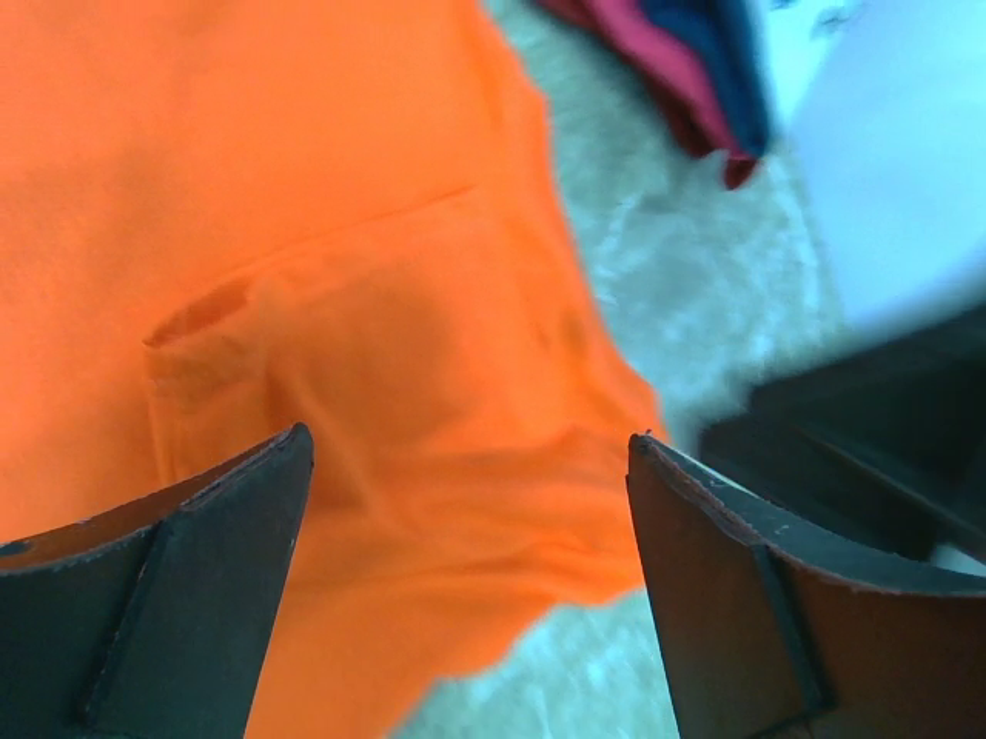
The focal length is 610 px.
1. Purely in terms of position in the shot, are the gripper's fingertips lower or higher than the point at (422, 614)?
The gripper's fingertips are higher in the shot.
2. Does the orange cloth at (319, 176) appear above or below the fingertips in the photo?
In the photo, the orange cloth at (319, 176) is above the fingertips.
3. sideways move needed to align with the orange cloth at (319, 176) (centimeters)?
Approximately 5.9 cm to the left.
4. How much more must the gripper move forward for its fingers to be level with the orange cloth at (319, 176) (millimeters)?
116 mm ahead.
